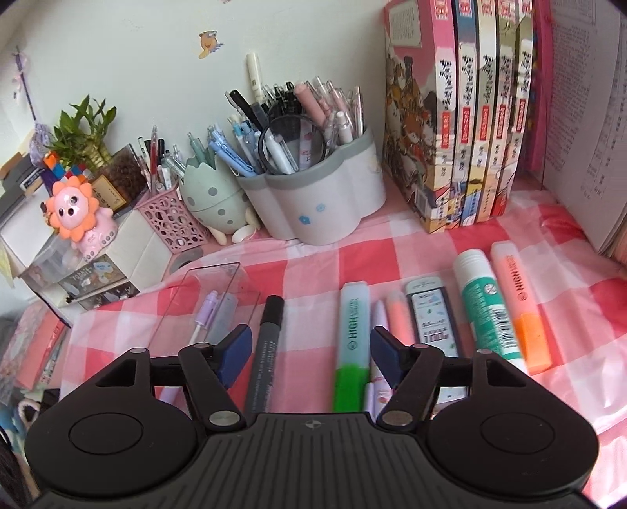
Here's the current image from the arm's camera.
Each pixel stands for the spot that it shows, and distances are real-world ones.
**Question:** For the log: distance between the point at [109, 302] and the point at [138, 157]? A rough figure will do.
**Answer:** 0.22 m

**Question:** Where along the depth axis is the point at [262, 151], counting from the camera? A rough figure will do.
**Answer:** 0.25 m

**Question:** Is the camera more than 0.2 m away from the point at [222, 103]? Return a boolean.
**Answer:** true

**Question:** Is the point at [363, 205] nearer to the point the photo was taken from than the point at [138, 157]? Return a boolean.
**Answer:** true

**Question:** Looking at this photo, what's the depth of the point at [488, 172]? A rough figure will do.
**Answer:** 0.22 m

**Question:** closest to cam between the point at [225, 289] and the point at [109, 302]?
**Answer:** the point at [225, 289]

